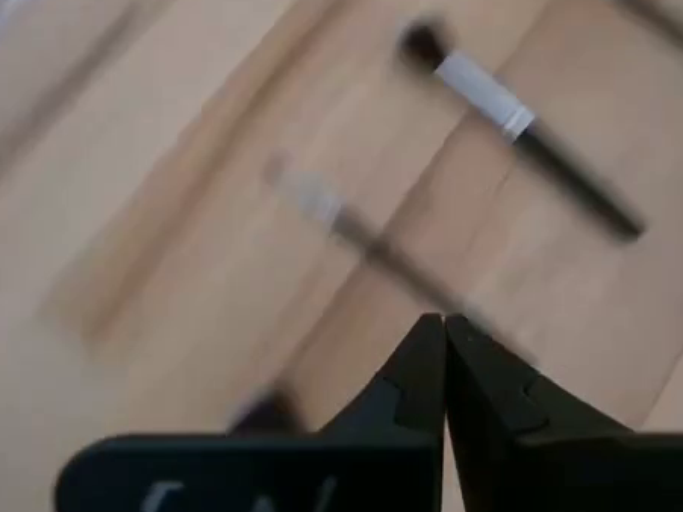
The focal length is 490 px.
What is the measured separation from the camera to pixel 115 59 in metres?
0.219

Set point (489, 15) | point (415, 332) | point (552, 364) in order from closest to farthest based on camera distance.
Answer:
point (415, 332)
point (552, 364)
point (489, 15)

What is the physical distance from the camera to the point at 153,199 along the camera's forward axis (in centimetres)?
21.1

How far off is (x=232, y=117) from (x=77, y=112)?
0.205ft

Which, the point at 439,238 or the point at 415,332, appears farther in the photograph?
the point at 439,238

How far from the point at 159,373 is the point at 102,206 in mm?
71

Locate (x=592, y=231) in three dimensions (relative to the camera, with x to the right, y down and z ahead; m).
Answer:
(0.112, -0.011, 0.207)

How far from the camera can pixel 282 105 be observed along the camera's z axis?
0.215m

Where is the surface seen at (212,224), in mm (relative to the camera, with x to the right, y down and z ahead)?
(-52, -13, 209)

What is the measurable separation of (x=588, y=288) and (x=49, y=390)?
0.222 m

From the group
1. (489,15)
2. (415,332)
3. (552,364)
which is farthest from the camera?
(489,15)

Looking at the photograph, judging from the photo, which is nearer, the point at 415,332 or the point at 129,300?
the point at 415,332

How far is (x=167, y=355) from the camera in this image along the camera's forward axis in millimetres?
202

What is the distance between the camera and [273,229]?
209 mm

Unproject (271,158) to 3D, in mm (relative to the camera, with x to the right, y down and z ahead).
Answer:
(-29, -41, 212)

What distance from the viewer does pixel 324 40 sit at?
0.219 meters

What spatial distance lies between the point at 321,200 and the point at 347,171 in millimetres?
17

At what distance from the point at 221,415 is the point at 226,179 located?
0.095m

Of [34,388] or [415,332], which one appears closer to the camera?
[415,332]

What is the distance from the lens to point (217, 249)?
0.681ft

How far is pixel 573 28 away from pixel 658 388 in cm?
17.0

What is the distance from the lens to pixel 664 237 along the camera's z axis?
206 mm

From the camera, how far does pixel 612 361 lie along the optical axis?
19.9 centimetres
